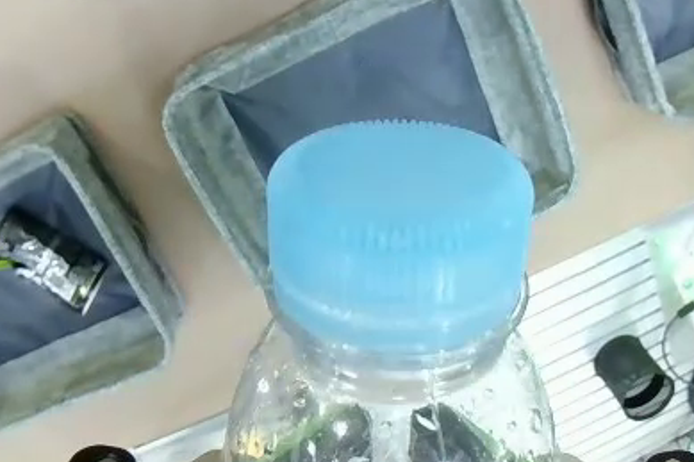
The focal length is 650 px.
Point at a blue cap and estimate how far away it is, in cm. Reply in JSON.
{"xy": [398, 225], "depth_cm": 7.8}
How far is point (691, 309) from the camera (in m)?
0.783
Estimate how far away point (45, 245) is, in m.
0.503
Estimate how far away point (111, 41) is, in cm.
49.7
